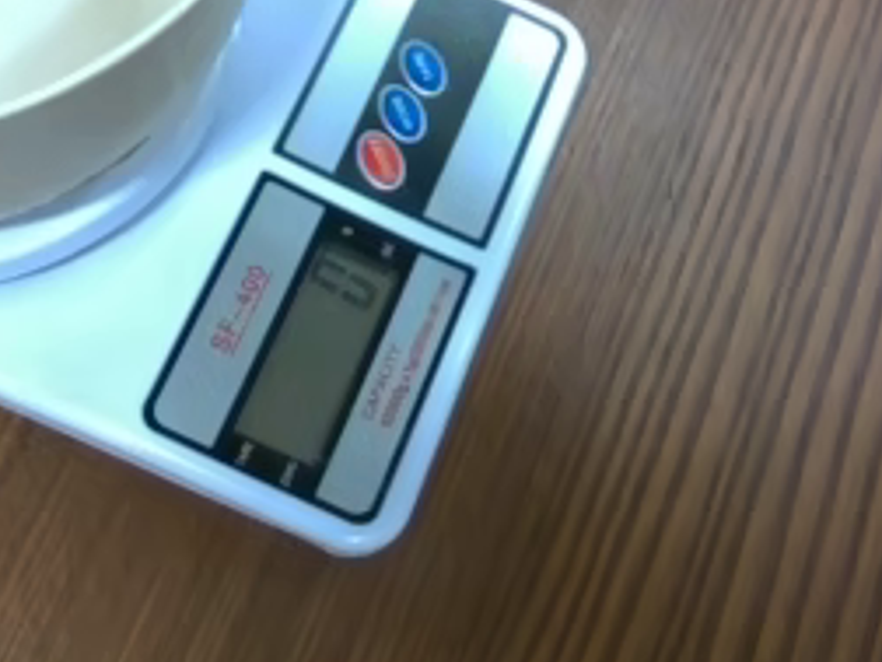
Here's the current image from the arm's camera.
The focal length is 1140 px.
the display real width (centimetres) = 2.0
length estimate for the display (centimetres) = 5.1
